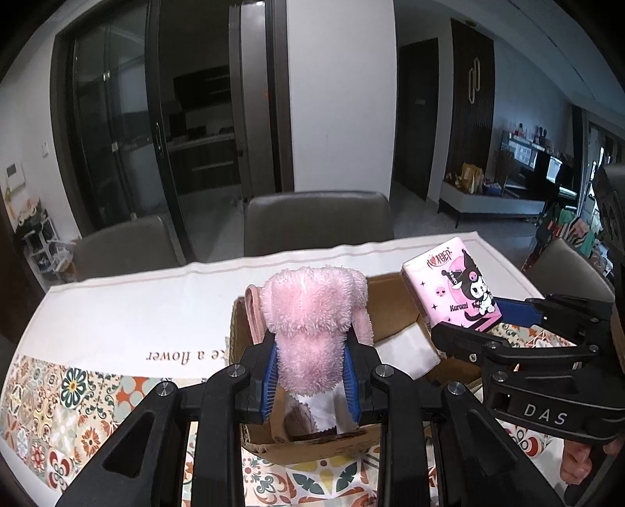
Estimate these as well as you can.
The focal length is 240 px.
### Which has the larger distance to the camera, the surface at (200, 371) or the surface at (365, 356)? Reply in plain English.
Comparing the surface at (200, 371) with the surface at (365, 356), the object at greater depth is the surface at (200, 371).

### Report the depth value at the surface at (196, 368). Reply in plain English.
The depth of the surface at (196, 368) is 31.5 centimetres.

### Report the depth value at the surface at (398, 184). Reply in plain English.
In this image, the depth of the surface at (398, 184) is roughly 311.3 centimetres.

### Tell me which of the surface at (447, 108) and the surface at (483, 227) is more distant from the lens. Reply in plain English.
In this photo, of the surface at (447, 108) and the surface at (483, 227), the more distant one is the surface at (483, 227).

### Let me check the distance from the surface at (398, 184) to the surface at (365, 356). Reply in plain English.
Measured point to point, the surface at (398, 184) and the surface at (365, 356) are 347.6 centimetres apart.

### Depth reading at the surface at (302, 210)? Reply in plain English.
The distance from the camera to the surface at (302, 210) is 56.3 centimetres.

